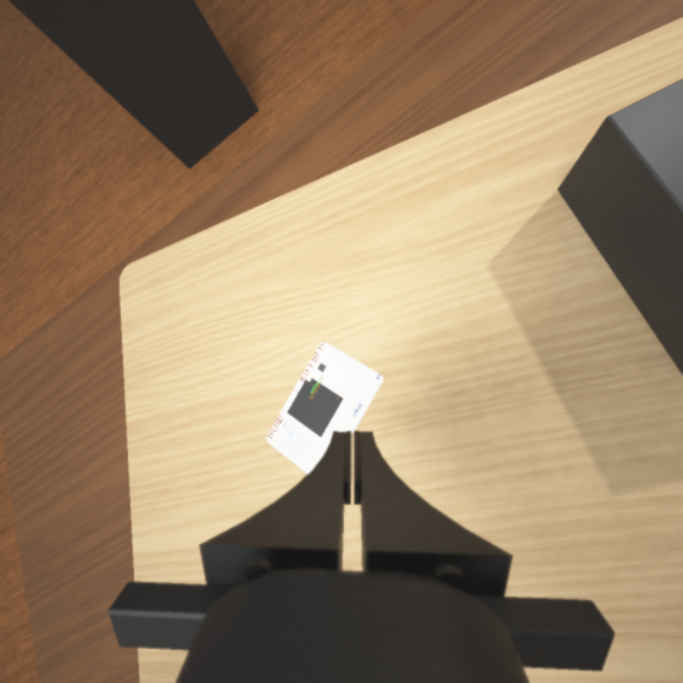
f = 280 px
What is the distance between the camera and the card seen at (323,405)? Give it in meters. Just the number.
0.200
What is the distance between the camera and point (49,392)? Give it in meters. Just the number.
0.284
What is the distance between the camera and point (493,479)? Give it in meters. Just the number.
0.165
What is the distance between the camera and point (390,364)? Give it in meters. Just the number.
0.192
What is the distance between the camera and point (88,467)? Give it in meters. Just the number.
0.254
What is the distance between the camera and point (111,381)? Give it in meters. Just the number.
0.262
